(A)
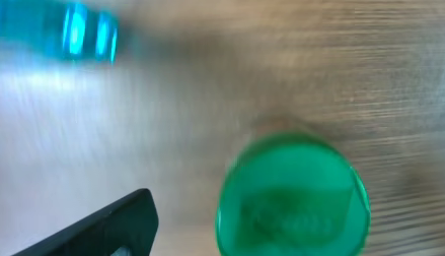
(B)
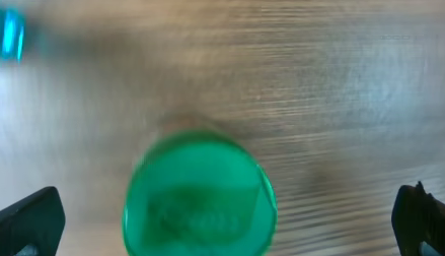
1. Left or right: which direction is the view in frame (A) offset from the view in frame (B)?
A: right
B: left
B
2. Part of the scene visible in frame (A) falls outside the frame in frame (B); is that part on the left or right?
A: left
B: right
A
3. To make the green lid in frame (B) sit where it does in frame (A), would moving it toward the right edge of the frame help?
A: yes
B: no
A
